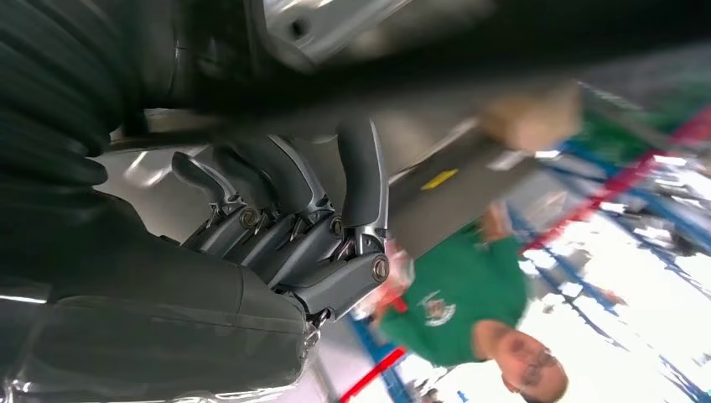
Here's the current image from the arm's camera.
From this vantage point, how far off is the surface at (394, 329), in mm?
Depth: 1060 millimeters.
